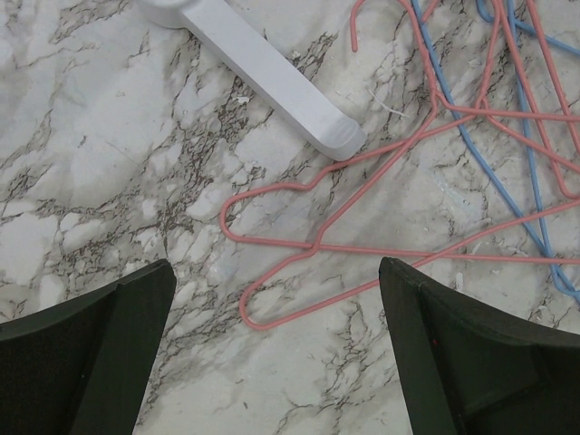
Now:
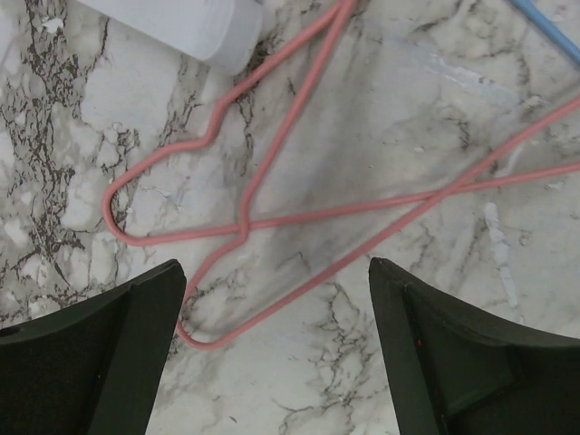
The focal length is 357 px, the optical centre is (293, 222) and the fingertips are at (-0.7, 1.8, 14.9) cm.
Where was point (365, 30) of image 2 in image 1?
[410, 158]
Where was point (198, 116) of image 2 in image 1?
[307, 172]
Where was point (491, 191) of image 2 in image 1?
[461, 265]
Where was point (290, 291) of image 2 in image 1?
[326, 299]
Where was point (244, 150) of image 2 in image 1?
[327, 200]
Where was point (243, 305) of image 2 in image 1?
[289, 304]
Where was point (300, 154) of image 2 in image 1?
[359, 212]
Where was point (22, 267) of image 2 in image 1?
[138, 234]
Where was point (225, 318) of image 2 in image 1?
[272, 311]
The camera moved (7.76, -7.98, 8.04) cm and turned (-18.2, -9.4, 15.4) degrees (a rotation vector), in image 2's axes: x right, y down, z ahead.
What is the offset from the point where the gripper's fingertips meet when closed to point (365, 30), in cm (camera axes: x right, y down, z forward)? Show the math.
Same point in image 1: (410, 158)
Lens distortion: small
With the camera's turn undone = (410, 158) rotated by (18.2, 9.4, -15.4) degrees = (457, -26)
Shift in x = 457 - 365 = 92 px
Pixels from centre = 457 - 293 = 164 px
Depth = (focal length * move right - pixels from centre * move ahead) / shift = (357 * 7.76 - 164 * 8.04) / 92 = (2770.32 - 1318.56) / 92 = 1451.76 / 92 = 15.8 cm
Right of the camera = (x - centre x) * depth / focal length = (365 - 293) * 15.8 / 357 = 3.2 cm
Down from the camera = (y - centre y) * depth / focal length = (30 - 222) * 15.8 / 357 = -8.5 cm
Offset = (right, down, depth) - fingertips = (3.2, -8.5, 15.8) - (-0.7, 1.8, 14.9) = (3.9, -10.3, 0.9) cm
Between the fingers? no
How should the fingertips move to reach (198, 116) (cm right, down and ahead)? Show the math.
Same point in image 1: (307, 172)
Lens distortion: small
With the camera's turn undone = (307, 172) rotated by (18.2, 9.4, -15.4) degrees = (339, 35)
Shift in x = 339 - 198 = 141 px
Pixels from centre = 339 - 293 = 46 px
Depth = (focal length * move right - pixels from centre * move ahead) / shift = (357 * 7.76 - 46 * 8.04) / 141 = (2770.32 - 369.84) / 141 = 2400.48 / 141 = 17.0 cm
Right of the camera = (x - centre x) * depth / focal length = (198 - 293) * 17.0 / 357 = -4.5 cm
Down from the camera = (y - centre y) * depth / focal length = (116 - 222) * 17.0 / 357 = -5.0 cm
Offset = (right, down, depth) - fingertips = (-4.5, -5.0, 17.0) - (-0.7, 1.8, 14.9) = (-3.8, -6.8, 2.1) cm
Between the fingers? no
